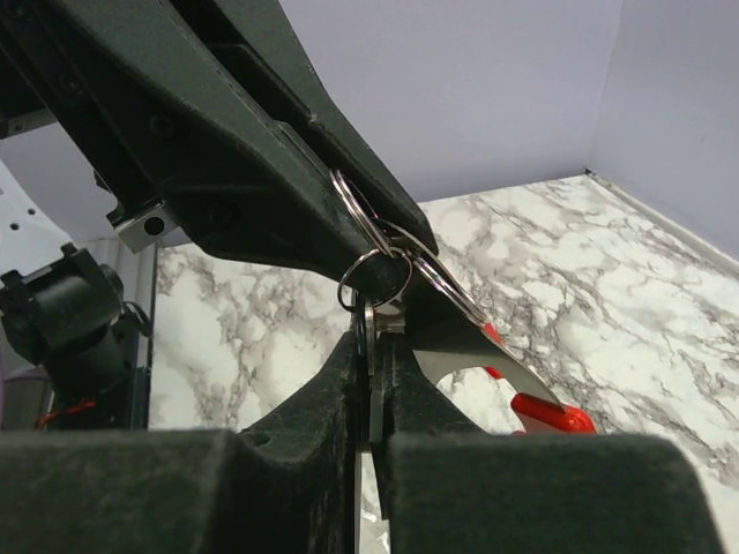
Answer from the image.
Q1. What is the distance between the camera and the surface at (345,157)? Answer in a sentence.
A1. I'd say 11.4 centimeters.

Q2. the camera and the surface at (472,278) less than 30 centimeters apart? (Y/N)
A2. N

Q3. Is it the surface at (592,221) or the surface at (168,150) that's closer to the camera? Answer in a sentence.
A3. The nearer one is the surface at (168,150).

Q4. nearer the camera? the surface at (140,119) or the surface at (472,82)
Answer in a sentence.
A4. I'd say the surface at (140,119).

Q5. I want to know how far the surface at (422,339) is from the camera. Answer in a sentence.
A5. The camera is 14.1 centimeters from the surface at (422,339).

